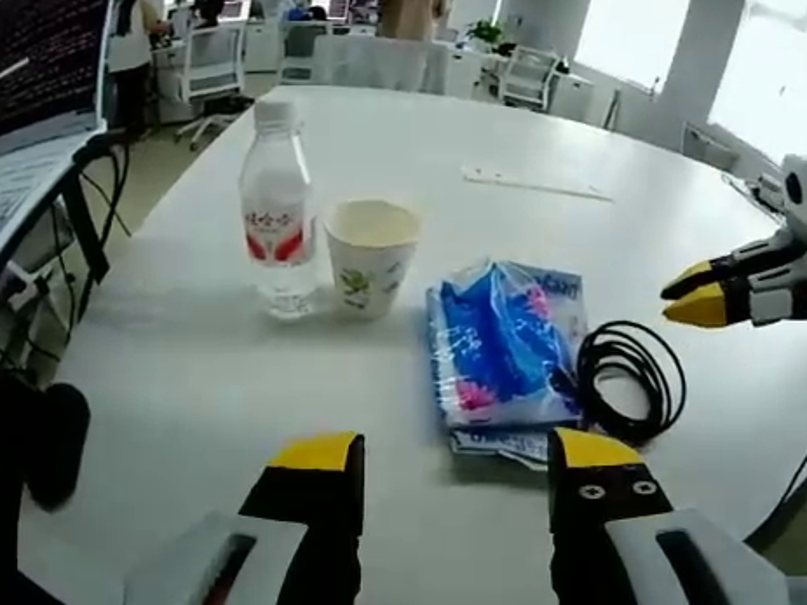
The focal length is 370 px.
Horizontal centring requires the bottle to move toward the right.
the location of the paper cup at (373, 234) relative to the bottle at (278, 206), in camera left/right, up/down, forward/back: 47 mm right, 11 mm down and 83 mm forward
